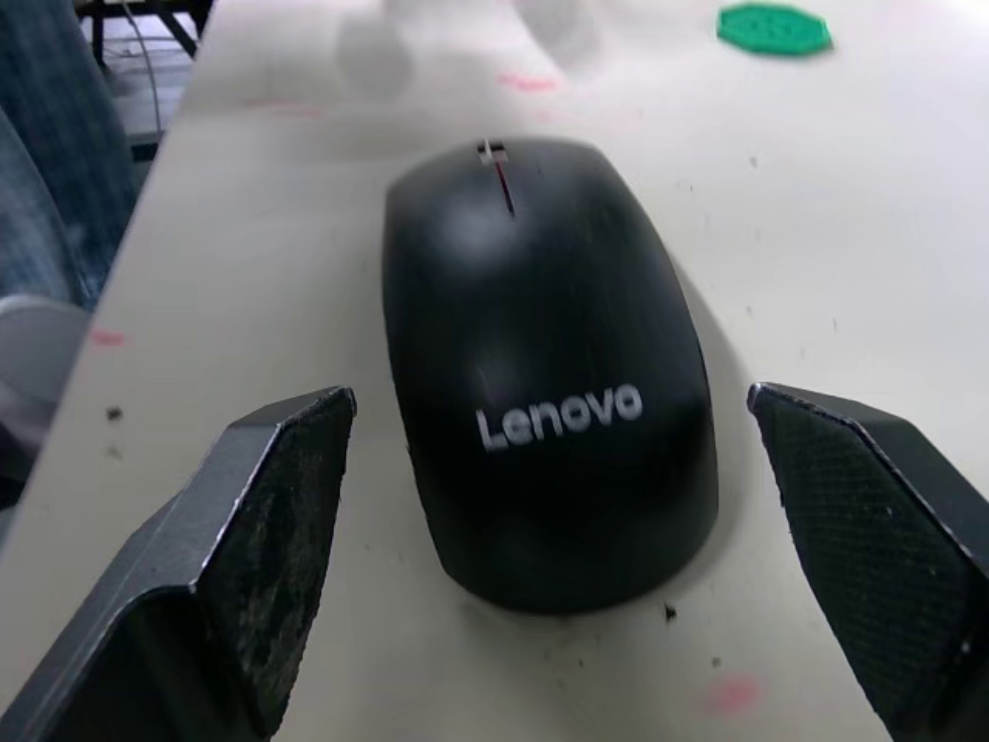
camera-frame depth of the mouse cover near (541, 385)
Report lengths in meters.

0.103 meters

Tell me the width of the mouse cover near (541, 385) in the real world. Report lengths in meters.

0.061 meters

